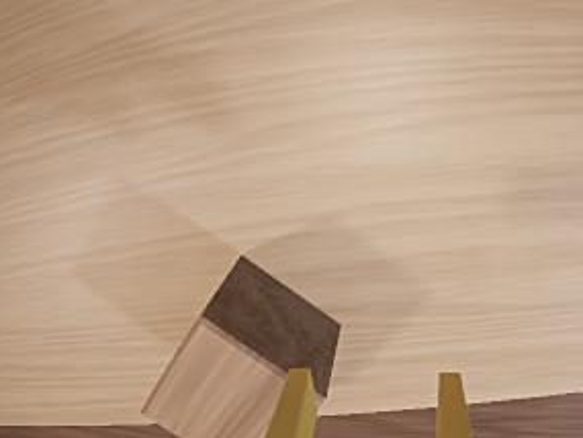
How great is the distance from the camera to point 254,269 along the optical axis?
0.620 feet

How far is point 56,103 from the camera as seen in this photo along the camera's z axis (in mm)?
188

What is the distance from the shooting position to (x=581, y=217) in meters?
0.165

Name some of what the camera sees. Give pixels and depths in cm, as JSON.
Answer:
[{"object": "block", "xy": [242, 365], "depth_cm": 15.3}]

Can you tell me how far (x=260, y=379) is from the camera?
0.154 metres

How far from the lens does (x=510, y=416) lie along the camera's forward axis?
0.198 m

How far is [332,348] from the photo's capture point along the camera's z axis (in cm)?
17.7
